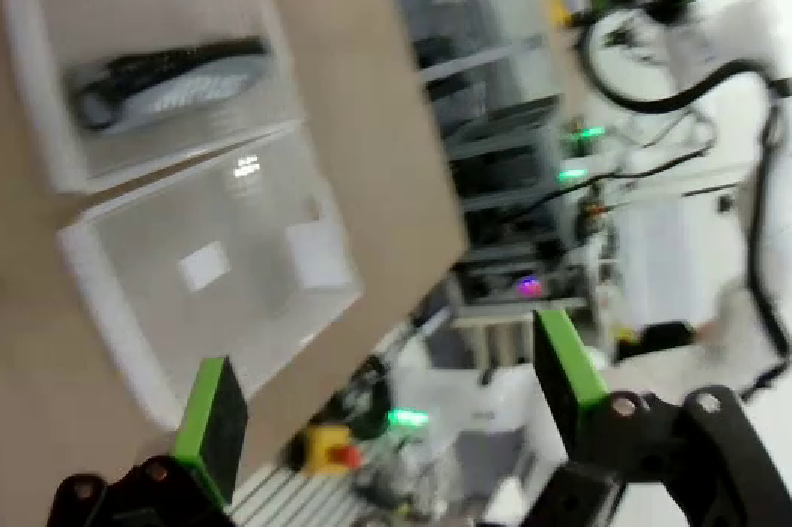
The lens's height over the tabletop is 0.451 meters.
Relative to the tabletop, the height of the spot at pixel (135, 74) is 0.084 meters.
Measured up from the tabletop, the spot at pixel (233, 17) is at 0.030 meters.
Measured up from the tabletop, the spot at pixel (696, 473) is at 0.449 meters.
